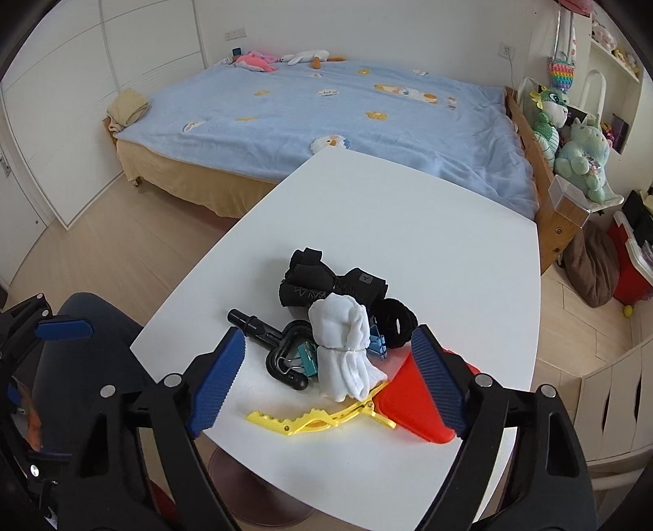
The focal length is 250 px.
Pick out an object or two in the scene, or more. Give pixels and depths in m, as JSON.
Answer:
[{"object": "white table", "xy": [429, 244], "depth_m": 0.244}, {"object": "rolled white sock", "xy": [341, 347], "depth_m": 0.151}]

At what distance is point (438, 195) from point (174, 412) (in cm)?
33.0

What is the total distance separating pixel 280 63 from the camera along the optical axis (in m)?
1.23

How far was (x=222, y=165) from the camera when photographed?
0.56 m

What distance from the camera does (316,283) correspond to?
7.25 inches

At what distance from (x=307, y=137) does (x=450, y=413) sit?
0.56 metres

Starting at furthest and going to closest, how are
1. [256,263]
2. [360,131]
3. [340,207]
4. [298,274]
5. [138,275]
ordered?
1. [138,275]
2. [360,131]
3. [340,207]
4. [256,263]
5. [298,274]

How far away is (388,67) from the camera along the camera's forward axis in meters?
1.01

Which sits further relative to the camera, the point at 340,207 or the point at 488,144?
the point at 488,144

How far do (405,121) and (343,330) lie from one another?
0.70m

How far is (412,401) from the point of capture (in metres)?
0.14

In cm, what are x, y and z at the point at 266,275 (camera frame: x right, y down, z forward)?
(-5.6, 1.0, 23.0)

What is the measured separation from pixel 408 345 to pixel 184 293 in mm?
213

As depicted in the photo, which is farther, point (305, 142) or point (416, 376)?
point (305, 142)

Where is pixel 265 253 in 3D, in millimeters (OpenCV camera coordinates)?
(-61, -12, 246)

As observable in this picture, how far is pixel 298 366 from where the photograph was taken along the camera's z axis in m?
0.17

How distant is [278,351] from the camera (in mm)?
174

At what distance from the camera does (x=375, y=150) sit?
0.45 m
